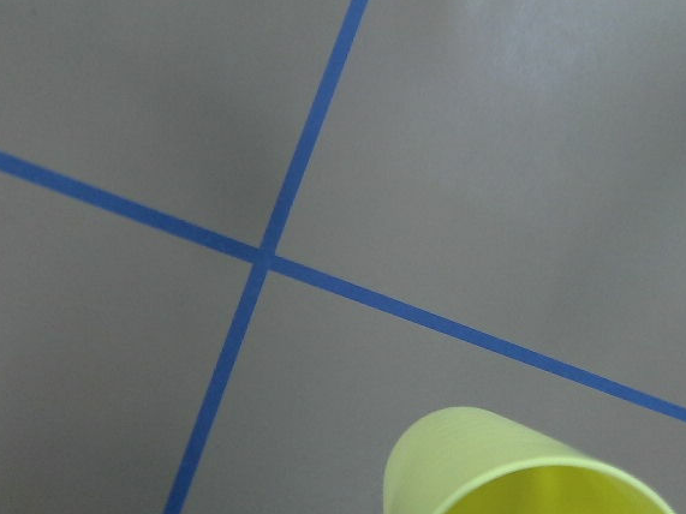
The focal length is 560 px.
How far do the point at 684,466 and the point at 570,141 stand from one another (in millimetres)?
280

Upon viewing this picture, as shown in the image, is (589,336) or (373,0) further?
(589,336)

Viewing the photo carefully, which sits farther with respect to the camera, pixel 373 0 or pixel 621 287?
pixel 621 287

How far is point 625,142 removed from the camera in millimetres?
419

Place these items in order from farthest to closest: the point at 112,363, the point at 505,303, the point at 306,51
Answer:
1. the point at 505,303
2. the point at 306,51
3. the point at 112,363

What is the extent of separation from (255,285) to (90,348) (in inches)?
4.03

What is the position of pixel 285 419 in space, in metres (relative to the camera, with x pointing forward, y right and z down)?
(0.361, -0.037, 0.106)

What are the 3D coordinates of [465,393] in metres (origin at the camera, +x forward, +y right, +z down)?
(0.392, 0.087, 0.096)

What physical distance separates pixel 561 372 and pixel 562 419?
0.118 feet

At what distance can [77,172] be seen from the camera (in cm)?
32.6

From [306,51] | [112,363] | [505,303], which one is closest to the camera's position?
[112,363]

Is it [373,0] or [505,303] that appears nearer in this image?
[373,0]

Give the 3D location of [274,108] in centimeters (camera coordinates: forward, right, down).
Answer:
(35.4, -4.3, -9.3)

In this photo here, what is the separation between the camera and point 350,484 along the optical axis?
374mm

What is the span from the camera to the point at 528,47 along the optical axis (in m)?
0.40

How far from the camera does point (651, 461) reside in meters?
0.43

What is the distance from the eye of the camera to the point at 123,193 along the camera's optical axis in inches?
13.09

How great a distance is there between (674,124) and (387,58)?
0.24 meters

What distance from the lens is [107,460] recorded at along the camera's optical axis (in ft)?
1.10

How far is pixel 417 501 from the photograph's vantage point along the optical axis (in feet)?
0.53

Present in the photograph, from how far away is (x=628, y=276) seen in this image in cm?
42.3

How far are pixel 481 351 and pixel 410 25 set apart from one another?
228 millimetres

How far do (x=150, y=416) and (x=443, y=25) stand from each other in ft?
1.04
